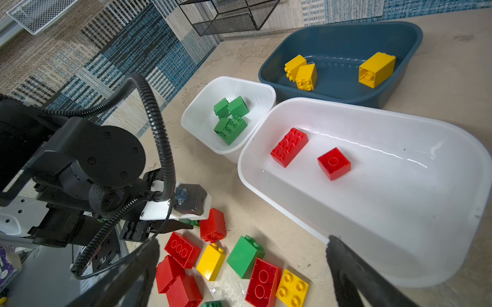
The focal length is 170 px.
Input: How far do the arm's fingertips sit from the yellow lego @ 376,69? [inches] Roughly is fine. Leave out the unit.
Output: 13
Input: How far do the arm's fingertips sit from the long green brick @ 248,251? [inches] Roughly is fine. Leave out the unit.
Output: 7
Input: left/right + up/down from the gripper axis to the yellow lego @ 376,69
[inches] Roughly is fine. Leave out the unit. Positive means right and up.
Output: 9, 3
